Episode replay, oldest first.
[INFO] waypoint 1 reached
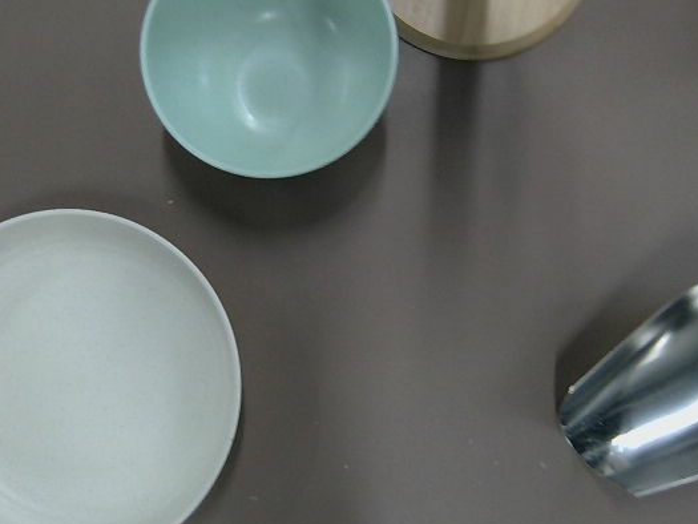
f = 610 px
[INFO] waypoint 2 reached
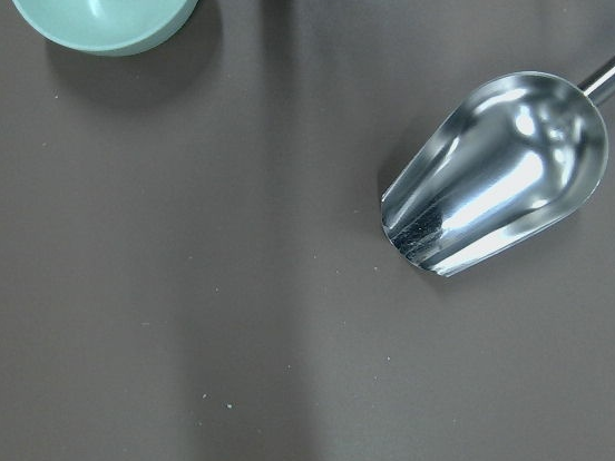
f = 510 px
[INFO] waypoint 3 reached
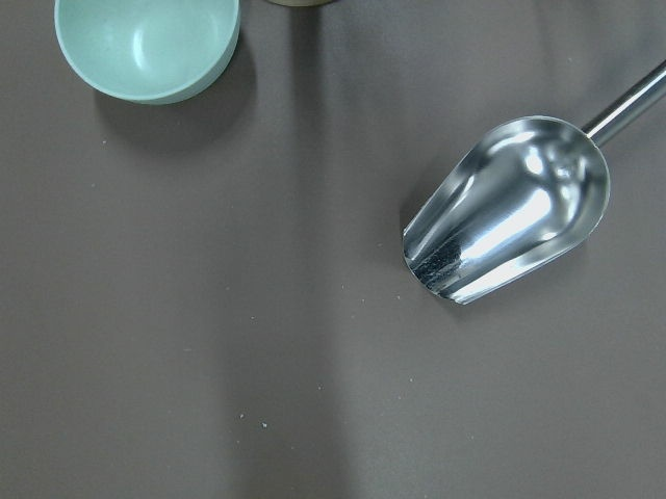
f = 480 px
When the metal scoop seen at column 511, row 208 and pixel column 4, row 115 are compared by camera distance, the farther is pixel column 4, row 115.
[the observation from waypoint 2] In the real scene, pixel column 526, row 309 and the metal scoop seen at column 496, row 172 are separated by 9.9 centimeters, point to point.
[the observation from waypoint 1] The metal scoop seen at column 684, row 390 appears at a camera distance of 33.7 centimeters.
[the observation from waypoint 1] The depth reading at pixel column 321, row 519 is 36.5 centimeters.
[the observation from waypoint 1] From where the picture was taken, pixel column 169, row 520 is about 34.7 centimeters away.
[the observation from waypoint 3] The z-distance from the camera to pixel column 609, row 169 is 36.4 centimeters.
